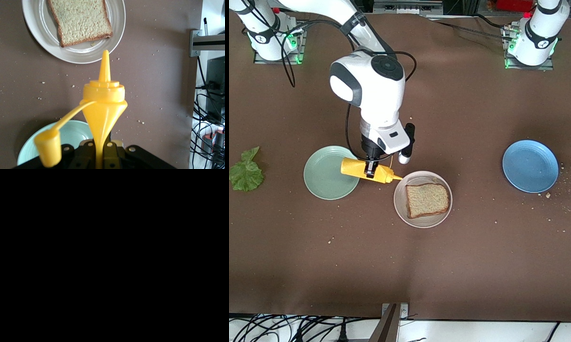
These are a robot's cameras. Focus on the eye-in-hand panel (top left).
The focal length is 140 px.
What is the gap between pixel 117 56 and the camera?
34.8 cm

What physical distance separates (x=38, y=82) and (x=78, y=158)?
25.1 cm

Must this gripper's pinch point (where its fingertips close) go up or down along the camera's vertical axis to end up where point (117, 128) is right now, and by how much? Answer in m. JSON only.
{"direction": "down", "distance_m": 0.067}

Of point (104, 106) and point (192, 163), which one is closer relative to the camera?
point (104, 106)

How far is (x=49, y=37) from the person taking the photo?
271 millimetres

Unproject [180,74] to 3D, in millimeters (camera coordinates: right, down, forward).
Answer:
(220, -35, 444)

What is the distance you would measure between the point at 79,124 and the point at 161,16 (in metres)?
0.357

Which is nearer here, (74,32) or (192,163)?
(74,32)

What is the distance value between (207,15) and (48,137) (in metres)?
0.554

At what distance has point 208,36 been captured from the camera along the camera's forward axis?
1.213 ft

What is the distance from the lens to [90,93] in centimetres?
11.9

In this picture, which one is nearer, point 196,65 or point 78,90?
point 78,90

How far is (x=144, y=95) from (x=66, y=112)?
0.225 m

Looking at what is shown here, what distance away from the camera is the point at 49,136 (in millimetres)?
76

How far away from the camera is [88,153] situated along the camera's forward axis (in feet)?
0.344

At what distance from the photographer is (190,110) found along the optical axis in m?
0.506

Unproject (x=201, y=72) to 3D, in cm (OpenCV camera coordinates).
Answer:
(30.9, -4.5, 47.4)

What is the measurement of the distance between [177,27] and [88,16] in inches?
10.49

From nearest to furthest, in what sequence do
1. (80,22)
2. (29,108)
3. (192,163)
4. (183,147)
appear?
(80,22) < (29,108) < (183,147) < (192,163)

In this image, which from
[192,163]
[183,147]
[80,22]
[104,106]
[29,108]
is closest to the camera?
[104,106]

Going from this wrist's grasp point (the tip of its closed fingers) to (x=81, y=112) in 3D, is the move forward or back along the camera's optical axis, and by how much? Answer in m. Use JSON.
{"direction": "forward", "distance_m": 0.185}

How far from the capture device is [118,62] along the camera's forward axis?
1.156 feet

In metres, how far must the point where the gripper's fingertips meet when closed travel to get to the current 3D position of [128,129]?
0.268

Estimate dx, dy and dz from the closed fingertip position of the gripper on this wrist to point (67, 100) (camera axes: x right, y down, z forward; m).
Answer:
(-0.100, -0.023, 0.162)

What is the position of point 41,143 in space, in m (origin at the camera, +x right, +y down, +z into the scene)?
(-0.039, 0.032, 0.073)

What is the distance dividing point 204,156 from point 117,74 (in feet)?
1.925

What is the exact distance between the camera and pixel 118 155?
0.102 m
